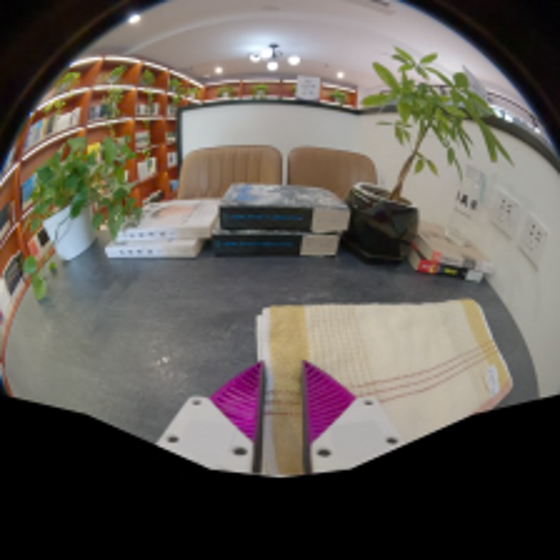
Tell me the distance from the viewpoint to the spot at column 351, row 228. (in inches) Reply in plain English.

The distance between the lens and the spot at column 351, row 228 is 13.9in.

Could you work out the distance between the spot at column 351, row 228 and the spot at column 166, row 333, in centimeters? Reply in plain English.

Between the spot at column 351, row 228 and the spot at column 166, row 333, the distance is 32.1cm.

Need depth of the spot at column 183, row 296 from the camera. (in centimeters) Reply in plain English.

The z-distance from the camera to the spot at column 183, row 296 is 27.3cm.

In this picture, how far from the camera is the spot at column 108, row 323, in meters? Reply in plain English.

The z-distance from the camera to the spot at column 108, row 323 is 0.220m.

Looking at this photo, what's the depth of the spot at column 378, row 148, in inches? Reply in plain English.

Relative to the camera, the spot at column 378, row 148 sits at a depth of 34.9in.

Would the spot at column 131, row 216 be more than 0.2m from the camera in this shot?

yep

